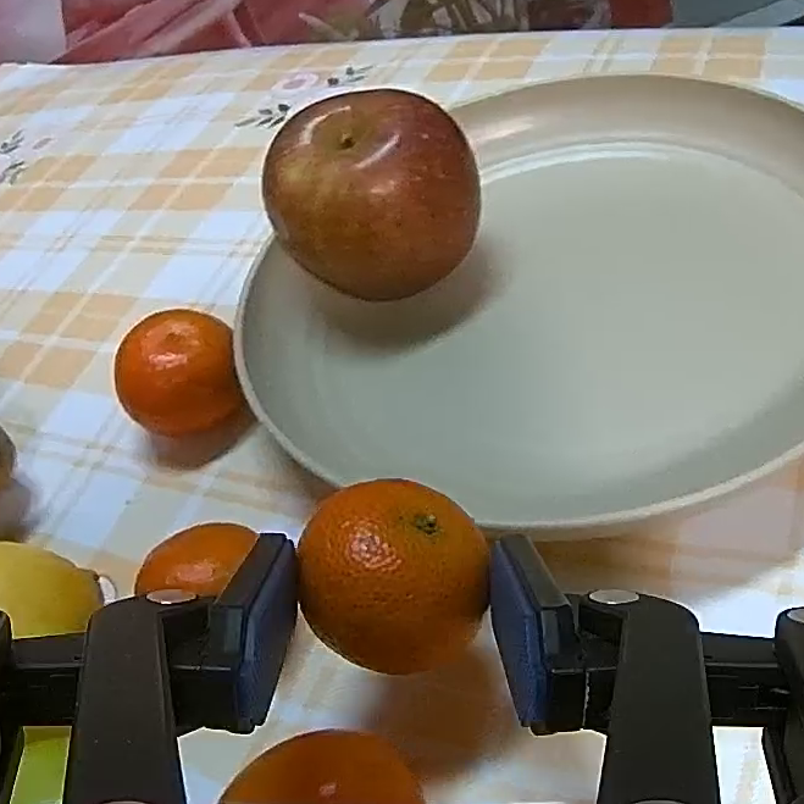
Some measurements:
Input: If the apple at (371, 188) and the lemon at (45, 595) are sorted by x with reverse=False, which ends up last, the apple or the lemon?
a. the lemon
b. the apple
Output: b
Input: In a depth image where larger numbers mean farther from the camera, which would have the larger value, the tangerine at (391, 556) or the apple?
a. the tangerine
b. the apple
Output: b
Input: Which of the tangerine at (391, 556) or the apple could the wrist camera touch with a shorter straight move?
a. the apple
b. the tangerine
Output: b
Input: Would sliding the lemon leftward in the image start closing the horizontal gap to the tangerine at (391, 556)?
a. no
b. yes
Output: a
